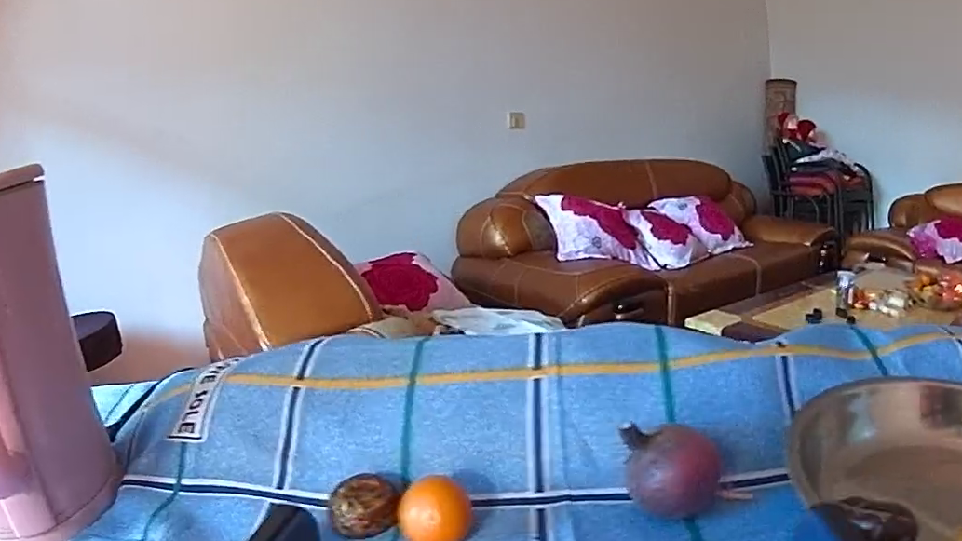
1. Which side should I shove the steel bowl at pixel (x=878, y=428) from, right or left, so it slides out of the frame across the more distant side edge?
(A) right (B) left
(A) right
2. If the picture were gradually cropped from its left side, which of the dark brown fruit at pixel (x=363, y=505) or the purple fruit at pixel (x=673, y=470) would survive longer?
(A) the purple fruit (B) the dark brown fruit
(A) the purple fruit
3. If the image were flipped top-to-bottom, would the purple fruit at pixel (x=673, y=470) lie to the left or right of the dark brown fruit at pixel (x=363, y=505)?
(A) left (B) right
(B) right
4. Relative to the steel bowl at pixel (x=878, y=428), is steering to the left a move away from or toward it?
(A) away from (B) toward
(A) away from
